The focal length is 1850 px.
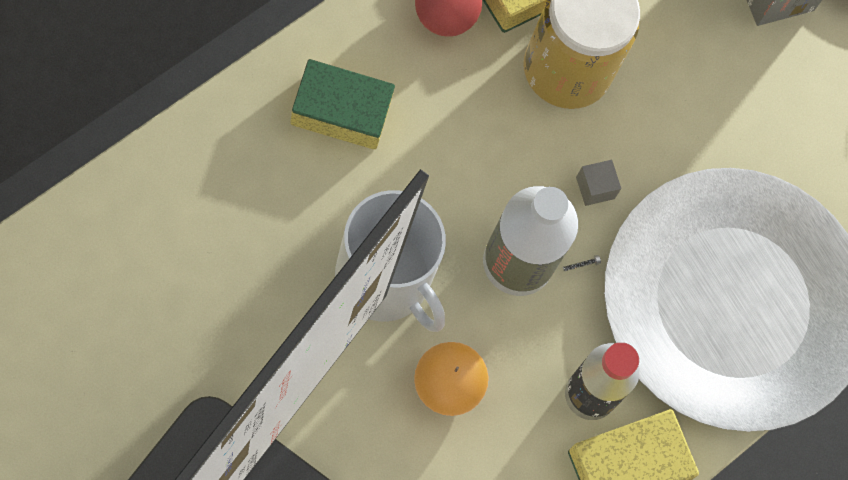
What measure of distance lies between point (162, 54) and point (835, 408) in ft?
3.484

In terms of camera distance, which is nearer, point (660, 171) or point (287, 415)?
point (287, 415)

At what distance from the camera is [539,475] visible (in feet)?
5.484

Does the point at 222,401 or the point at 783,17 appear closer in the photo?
the point at 222,401

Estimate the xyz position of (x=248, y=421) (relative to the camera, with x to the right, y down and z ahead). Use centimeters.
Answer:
(-12.3, 12.8, 130.1)

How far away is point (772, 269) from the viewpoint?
1756 mm

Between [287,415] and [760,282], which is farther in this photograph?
[760,282]

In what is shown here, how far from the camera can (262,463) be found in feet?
5.364

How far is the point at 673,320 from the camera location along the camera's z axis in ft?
5.669

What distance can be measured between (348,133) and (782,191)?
41.7 cm

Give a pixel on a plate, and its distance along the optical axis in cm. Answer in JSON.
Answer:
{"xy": [733, 298], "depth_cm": 174.2}

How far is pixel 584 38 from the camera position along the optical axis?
5.442 ft

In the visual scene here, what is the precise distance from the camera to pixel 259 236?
1710mm

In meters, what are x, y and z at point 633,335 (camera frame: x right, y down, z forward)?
(0.193, 0.088, 1.706)

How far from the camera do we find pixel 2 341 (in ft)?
5.417

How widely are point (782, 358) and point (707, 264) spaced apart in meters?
0.112

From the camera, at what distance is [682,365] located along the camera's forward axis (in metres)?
1.712

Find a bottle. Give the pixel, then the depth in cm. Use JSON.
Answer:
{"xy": [603, 380], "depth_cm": 159.5}
